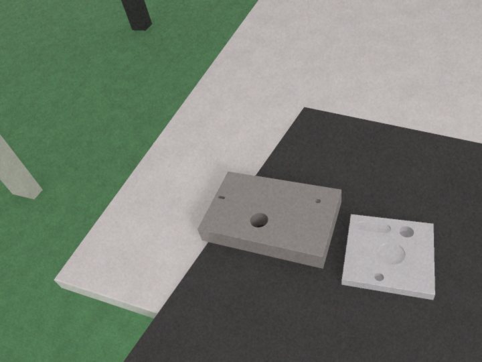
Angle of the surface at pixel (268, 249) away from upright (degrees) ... 0°
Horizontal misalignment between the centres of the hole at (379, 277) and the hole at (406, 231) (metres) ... 0.082 m
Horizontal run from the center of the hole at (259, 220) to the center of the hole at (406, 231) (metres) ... 0.202 m
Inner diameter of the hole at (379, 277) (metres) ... 0.011 m
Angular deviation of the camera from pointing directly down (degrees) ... 44°
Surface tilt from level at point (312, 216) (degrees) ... 0°
